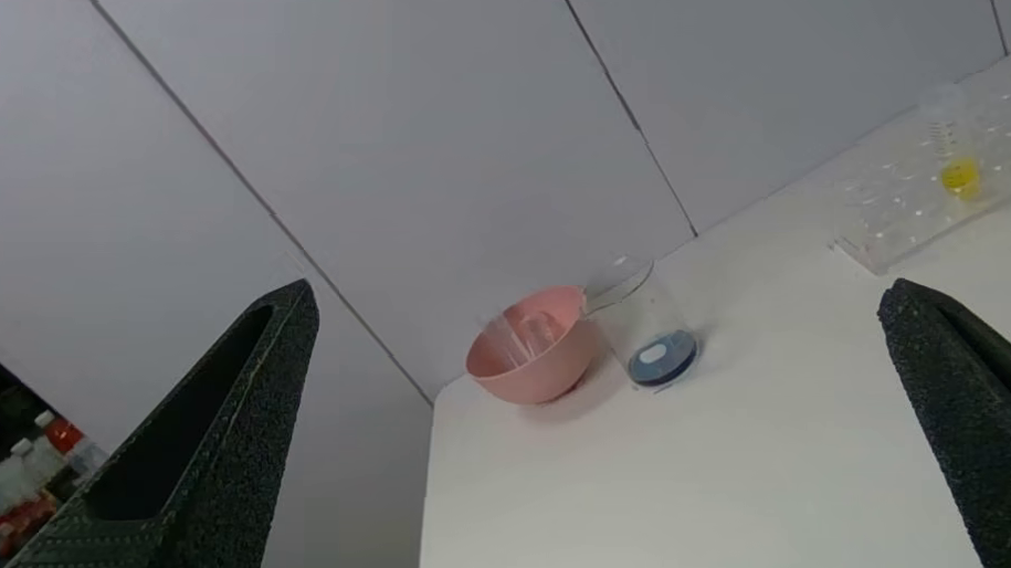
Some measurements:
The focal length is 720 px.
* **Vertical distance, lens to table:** 39.5 cm
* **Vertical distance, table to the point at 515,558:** 0.0 cm
